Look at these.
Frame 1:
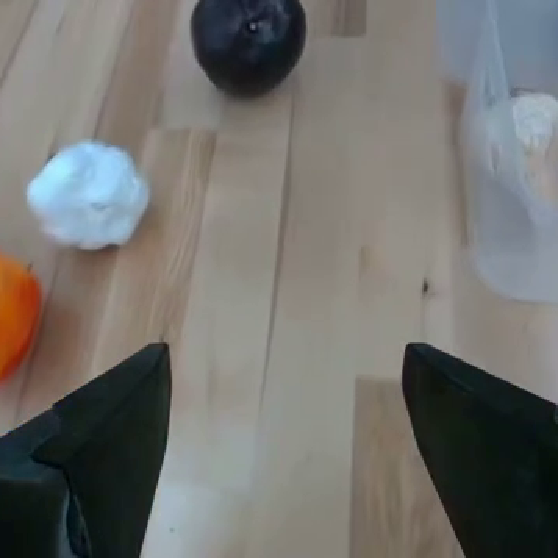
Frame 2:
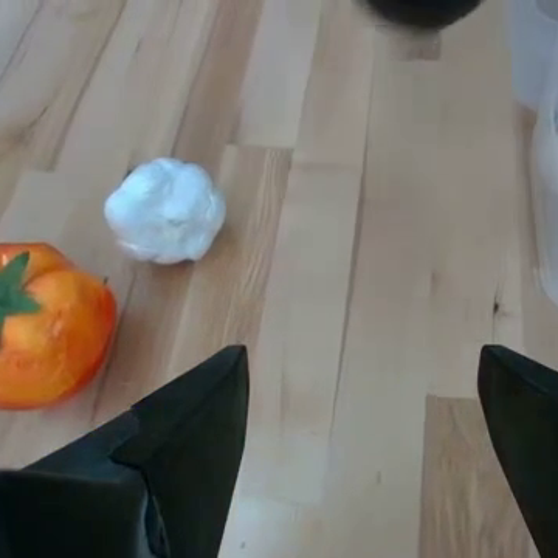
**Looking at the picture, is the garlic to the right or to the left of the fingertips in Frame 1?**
left

